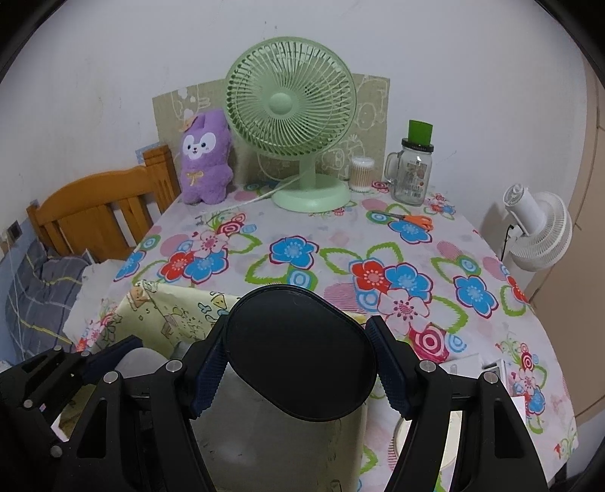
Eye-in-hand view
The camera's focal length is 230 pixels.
Operator: please estimate depth for the cotton-swab tub
A rough figure will do. Use a full sentence.
Robot: The cotton-swab tub has a depth from the camera of 20 inches.
Operator: Determine whether the green fan is positioned at a distance of less than 24 inches from the camera.
Robot: Yes
Operator: Find the depth of pixel (290, 74). A rough figure will do. Use a full sentence.
Robot: In camera coordinates, pixel (290, 74) has a depth of 10 inches.
Operator: Which of these is closer to the viewer: pixel (390, 267) or pixel (255, 229)? Use a full sentence.
Robot: Comparing pixel (390, 267) with pixel (255, 229), the nearer to the camera is pixel (390, 267).
Operator: From the camera, how far is the flowered cloth at (378, 242)? A rough figure will do. Use a full sentence.
Robot: The distance from the camera to the flowered cloth at (378, 242) is 15 inches.
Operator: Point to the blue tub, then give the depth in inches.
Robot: This image doesn't seem to have a blue tub in it.
